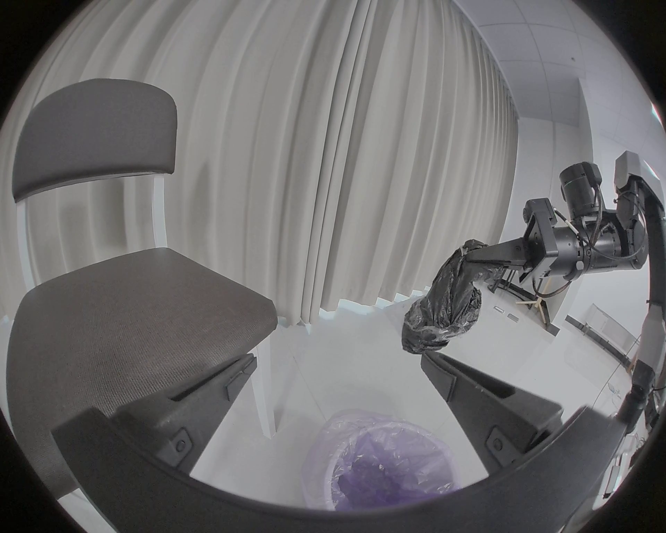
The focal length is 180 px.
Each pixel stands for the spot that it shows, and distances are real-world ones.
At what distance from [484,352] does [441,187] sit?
1.03 meters

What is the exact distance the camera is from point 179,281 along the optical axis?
203 millimetres

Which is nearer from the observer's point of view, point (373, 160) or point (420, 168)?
point (373, 160)

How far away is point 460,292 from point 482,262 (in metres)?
0.04

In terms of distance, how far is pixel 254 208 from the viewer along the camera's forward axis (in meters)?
0.59

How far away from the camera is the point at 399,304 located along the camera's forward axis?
46.28 inches

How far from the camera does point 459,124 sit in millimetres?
870

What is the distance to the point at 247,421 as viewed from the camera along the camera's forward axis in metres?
0.37

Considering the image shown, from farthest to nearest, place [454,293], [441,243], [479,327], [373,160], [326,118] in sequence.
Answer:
[441,243] → [479,327] → [373,160] → [326,118] → [454,293]

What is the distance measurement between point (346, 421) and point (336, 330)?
0.57 metres

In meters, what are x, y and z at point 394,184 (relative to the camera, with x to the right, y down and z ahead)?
(0.297, -0.409, 0.795)

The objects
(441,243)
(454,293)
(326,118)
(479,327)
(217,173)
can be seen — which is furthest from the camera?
(441,243)

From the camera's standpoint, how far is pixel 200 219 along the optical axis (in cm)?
49.6

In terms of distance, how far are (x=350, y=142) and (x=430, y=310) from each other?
0.75 m

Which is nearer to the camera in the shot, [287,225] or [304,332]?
[287,225]

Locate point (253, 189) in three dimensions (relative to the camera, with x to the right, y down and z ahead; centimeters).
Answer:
(-28.5, -27.9, 57.3)

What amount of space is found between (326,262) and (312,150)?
0.43 metres

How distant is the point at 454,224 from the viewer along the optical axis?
126.1 cm

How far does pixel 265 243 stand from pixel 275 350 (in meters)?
0.41

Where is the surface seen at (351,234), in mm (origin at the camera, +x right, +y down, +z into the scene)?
(82, -154, 794)

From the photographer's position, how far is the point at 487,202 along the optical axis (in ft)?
4.89

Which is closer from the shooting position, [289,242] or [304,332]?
[289,242]

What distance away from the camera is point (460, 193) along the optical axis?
3.798 feet
